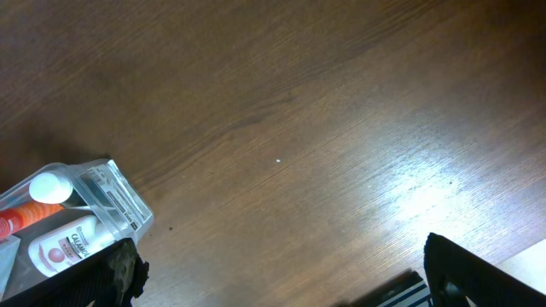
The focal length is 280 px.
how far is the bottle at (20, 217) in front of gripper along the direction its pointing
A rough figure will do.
17 centimetres.
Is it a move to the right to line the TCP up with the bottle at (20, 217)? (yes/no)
No.
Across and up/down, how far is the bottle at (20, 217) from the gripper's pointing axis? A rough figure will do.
28 centimetres to the left, 12 centimetres down.
